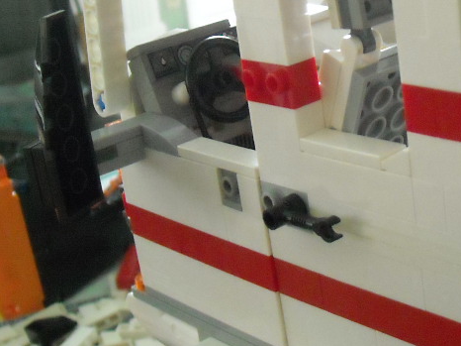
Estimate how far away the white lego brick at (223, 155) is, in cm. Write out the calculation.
Endpoints: (178, 147), (258, 165)
Real span ≈ 2.0 cm
Span in the image = √((258 - 178)² + (165 - 147)²) = 82 px
Focal length ≈ 1020 px
Depth = focal length × real span / span in the image = 1020 × 2.0 / 82 = 24.9 cm
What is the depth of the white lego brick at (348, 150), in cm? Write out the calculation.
Endpoints: (300, 139), (406, 160)
Real span ≈ 2.3 cm
Span in the image = √((406 - 300)² + (160 - 139)²) = 108 px
Depth = focal length × real span / span in the image = 1020 × 2.3 / 108 = 21.7 cm
